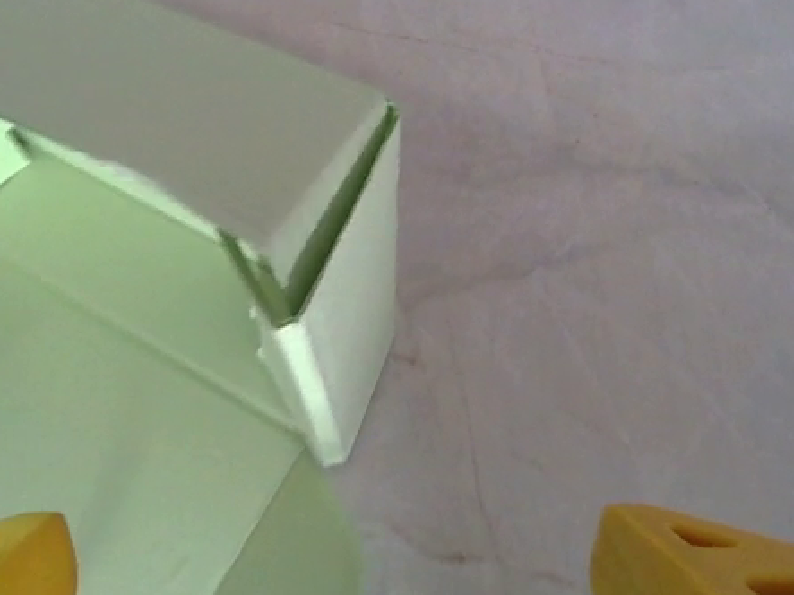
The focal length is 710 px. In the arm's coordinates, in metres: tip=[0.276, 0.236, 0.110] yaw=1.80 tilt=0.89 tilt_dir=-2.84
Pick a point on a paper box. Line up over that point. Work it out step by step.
Paper box: pixel (106, 312)
Where the gripper would land: (365, 574)
Offset right in the image ≈ -0.077 m
Offset up in the image ≈ 0.076 m
Image right, in the arm's axes = (cos(yaw), sin(yaw)) = (cos(1.80), sin(1.80)) = (-0.227, 0.974)
Image up, in the arm's axes = (-sin(yaw), cos(yaw)) = (-0.974, -0.227)
Move = offset right × image right + offset up × image up = -0.077 × (-0.227, 0.974) + 0.076 × (-0.974, -0.227) = (-0.057, -0.092) m
Goal = tip + move = (0.276, 0.236) + (-0.057, -0.092) = (0.219, 0.144) m
Distance to move = √((-0.057)² + (-0.092)²) = 0.108 m
Lined up to begin with (within 0.02 m)? 0.108 ≥ 0.02, so no
